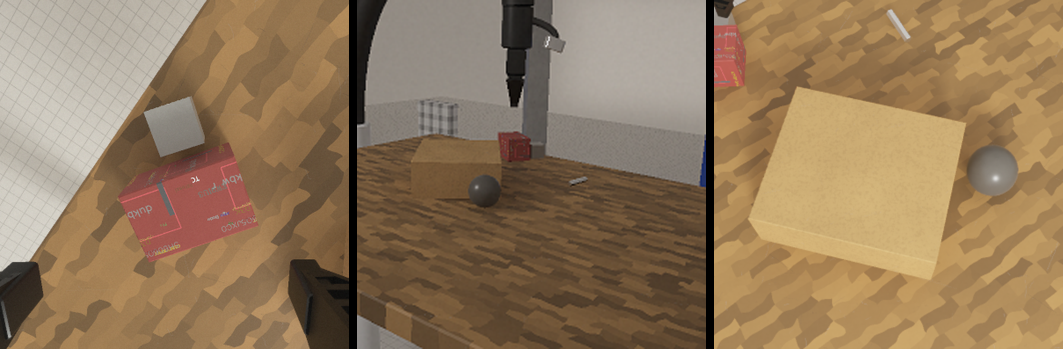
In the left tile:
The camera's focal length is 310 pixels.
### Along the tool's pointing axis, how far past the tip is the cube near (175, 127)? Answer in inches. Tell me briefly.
The remaining forward travel before the fingers are even with the cube near (175, 127) is 3.2in.

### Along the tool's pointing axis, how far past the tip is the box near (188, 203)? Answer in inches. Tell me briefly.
The remaining forward travel before the fingers are even with the box near (188, 203) is 2.5in.

